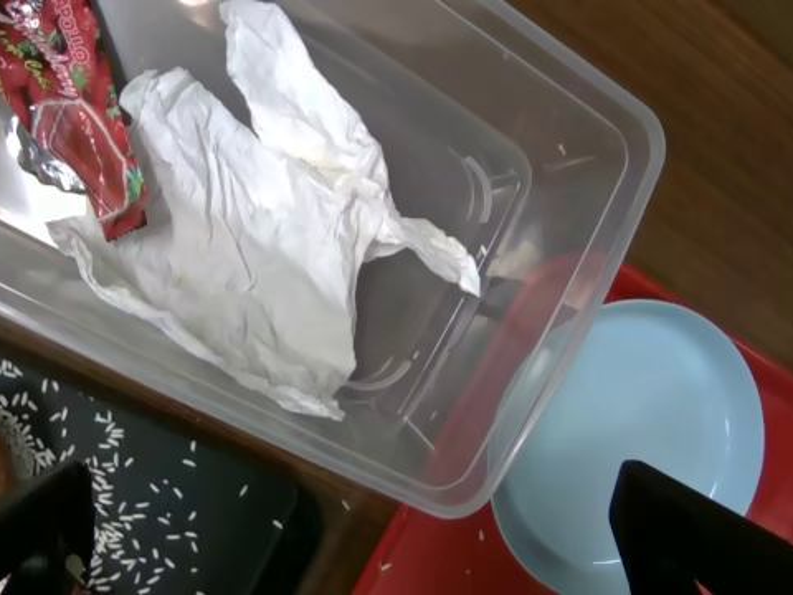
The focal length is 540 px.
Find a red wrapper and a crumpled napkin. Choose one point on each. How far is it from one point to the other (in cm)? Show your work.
Red wrapper: pixel (75, 114), depth ≈ 25.2 cm
Crumpled napkin: pixel (255, 232), depth ≈ 27.2 cm
Offset across the image ≈ 9.8 cm
Depth offset = 27.2 - 25.2 = 2.0 cm
Total distance = sqrt(offset across the image^2 + depth offset^2) = sqrt(9.8^2 + 2.0^2) = 10.0 cm
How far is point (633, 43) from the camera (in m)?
0.33
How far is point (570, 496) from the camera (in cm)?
33.1
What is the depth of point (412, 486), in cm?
21.3
